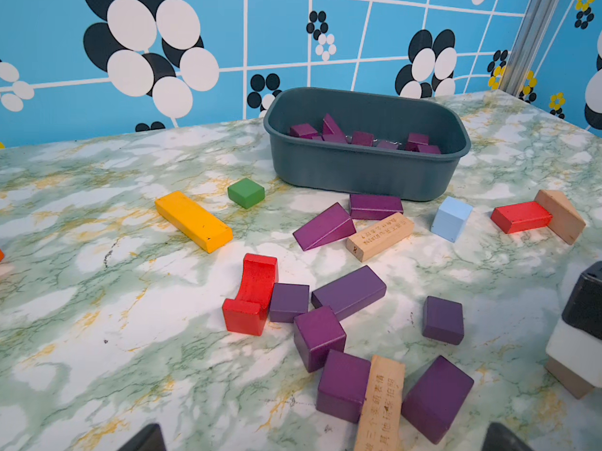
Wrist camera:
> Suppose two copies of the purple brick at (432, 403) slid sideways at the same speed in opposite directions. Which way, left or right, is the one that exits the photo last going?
left
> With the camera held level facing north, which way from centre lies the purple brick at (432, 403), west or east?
east
